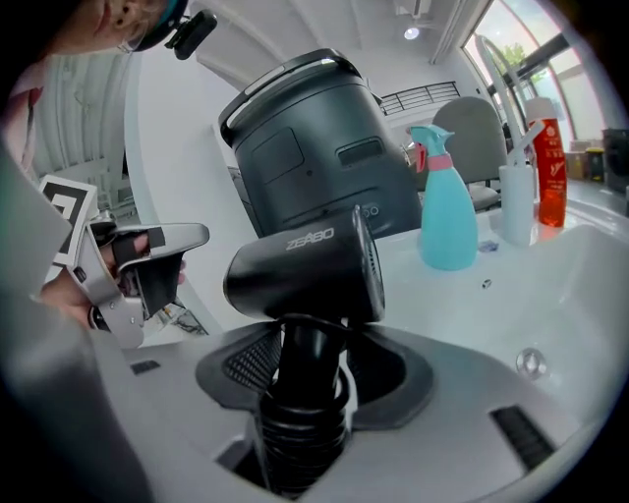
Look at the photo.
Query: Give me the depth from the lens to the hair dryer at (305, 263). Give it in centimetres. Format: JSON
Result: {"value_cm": 8.4}
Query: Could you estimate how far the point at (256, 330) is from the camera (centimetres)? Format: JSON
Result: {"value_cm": 8.4}
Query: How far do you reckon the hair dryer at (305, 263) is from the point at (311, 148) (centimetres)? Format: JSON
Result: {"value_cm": 38.4}
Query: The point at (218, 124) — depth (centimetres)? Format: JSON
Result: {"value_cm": 33.7}
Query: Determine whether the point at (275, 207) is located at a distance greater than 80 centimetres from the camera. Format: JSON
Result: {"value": false}
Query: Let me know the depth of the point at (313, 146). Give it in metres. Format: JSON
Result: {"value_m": 0.347}
